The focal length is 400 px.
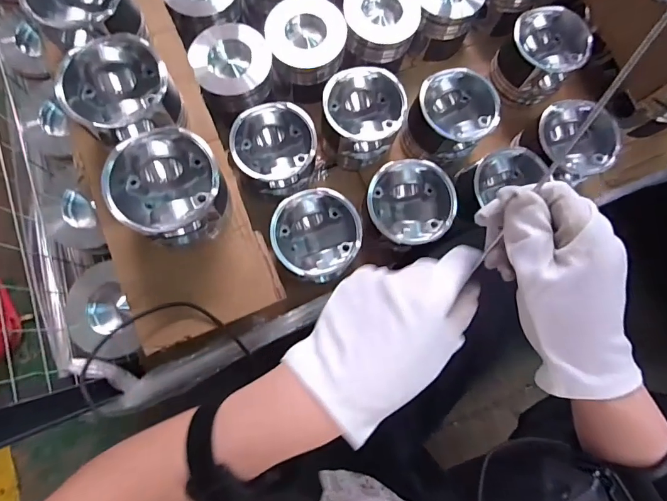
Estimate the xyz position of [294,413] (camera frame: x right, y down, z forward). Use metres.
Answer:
(-0.025, 0.101, 0.251)

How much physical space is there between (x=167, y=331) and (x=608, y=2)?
747 millimetres

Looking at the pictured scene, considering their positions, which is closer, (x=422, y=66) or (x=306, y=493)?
(x=306, y=493)

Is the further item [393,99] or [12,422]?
[393,99]

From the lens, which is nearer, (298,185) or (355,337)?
(355,337)

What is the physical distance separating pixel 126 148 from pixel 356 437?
1.131 ft

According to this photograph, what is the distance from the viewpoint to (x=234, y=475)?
0.242 m

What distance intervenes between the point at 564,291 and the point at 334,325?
0.435 ft

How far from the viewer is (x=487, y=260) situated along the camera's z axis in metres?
0.273

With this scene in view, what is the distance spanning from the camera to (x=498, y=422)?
2.664 ft

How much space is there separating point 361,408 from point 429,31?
61.1cm

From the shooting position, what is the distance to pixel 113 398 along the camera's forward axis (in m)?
0.455

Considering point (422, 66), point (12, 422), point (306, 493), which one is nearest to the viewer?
point (306, 493)

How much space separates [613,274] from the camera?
236mm

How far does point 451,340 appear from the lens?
260 millimetres

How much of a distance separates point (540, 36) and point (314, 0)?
359 mm

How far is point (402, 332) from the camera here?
9.32 inches

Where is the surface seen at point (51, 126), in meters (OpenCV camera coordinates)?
(-0.380, -0.166, 0.509)

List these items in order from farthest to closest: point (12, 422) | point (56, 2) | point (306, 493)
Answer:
point (56, 2)
point (12, 422)
point (306, 493)

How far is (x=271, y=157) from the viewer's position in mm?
568

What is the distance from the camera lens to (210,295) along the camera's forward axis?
18.41 inches

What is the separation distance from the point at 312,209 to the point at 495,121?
284 millimetres

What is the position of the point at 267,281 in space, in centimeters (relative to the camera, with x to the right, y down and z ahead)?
(-8.1, 3.7, 47.5)
